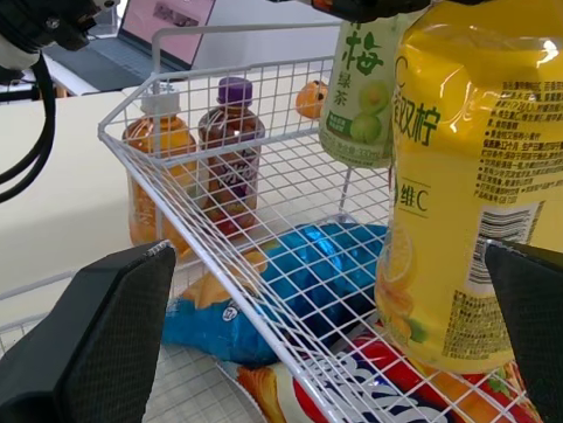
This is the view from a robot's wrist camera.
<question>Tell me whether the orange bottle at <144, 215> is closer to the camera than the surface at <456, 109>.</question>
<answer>no</answer>
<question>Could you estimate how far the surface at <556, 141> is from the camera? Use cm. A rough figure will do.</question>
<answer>12cm</answer>
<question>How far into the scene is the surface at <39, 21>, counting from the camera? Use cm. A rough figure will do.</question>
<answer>21cm</answer>
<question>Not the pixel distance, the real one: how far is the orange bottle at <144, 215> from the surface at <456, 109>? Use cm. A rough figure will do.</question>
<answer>32cm</answer>
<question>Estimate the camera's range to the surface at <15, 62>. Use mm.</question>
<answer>221mm</answer>
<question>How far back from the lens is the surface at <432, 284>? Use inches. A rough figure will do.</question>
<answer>6in</answer>
